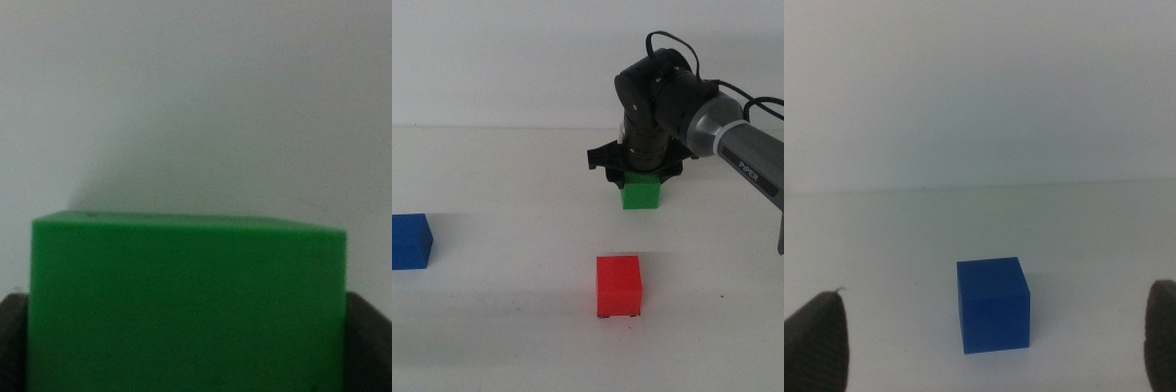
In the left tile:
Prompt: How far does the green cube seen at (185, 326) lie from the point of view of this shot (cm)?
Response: 10.4 cm

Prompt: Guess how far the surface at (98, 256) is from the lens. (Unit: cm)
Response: 10.3 cm

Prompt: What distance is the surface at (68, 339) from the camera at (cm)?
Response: 10.2 cm

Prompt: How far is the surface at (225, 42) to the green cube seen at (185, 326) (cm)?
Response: 7.7 cm

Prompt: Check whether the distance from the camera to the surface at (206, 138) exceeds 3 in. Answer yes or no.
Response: yes

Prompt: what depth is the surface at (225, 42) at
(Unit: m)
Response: 0.154 m

